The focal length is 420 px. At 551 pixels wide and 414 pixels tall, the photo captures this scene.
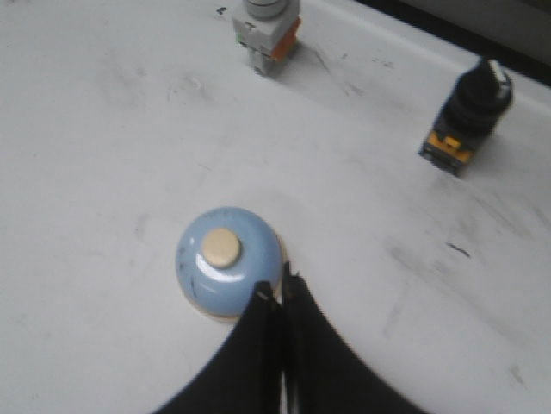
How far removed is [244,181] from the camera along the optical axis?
272 mm

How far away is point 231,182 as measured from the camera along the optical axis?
27.2 centimetres

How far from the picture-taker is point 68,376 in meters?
0.234

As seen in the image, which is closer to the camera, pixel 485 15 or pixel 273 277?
pixel 273 277

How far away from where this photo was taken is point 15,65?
31.2 cm

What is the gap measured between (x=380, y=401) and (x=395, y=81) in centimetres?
26.4

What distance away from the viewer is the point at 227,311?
0.223 m

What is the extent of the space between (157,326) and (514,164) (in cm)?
23.7

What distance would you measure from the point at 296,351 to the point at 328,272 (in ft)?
0.568

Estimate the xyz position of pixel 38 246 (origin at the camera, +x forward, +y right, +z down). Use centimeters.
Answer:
(26.2, -14.3, 3.0)

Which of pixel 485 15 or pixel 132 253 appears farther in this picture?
pixel 485 15

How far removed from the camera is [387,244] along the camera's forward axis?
253mm

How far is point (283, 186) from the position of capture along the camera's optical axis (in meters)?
0.269

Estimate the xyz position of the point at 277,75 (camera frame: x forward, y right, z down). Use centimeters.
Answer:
(30.0, 0.3, -8.6)

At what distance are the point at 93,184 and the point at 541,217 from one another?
0.912 feet

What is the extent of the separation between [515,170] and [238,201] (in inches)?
6.83

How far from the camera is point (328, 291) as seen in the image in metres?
0.245

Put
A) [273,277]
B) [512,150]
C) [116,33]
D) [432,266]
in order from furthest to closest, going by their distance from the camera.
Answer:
[116,33]
[512,150]
[432,266]
[273,277]

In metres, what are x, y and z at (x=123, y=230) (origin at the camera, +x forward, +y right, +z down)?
(0.263, -0.092, 0.021)

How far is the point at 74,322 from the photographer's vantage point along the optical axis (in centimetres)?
24.4

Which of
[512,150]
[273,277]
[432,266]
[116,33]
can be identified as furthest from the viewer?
[116,33]

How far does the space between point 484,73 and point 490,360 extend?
0.489ft

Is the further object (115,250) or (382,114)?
(382,114)
